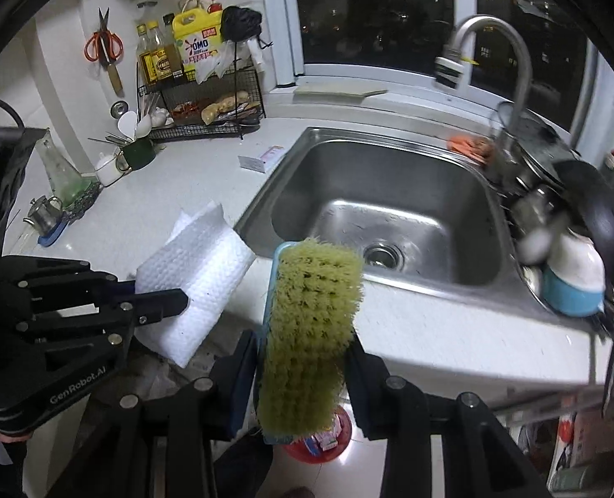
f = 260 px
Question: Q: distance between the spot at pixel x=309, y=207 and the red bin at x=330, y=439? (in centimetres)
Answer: It's about 73.2 cm.

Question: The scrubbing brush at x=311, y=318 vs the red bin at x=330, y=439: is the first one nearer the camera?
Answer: Yes.

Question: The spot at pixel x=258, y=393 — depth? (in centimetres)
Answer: 9.6 cm.

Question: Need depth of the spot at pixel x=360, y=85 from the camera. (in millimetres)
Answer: I'd say 563 mm.

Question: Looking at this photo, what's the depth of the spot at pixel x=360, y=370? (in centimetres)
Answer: The camera is 8.3 cm from the spot at pixel x=360, y=370.

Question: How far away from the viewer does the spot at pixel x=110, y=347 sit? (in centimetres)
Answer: The camera is 7.9 cm from the spot at pixel x=110, y=347.

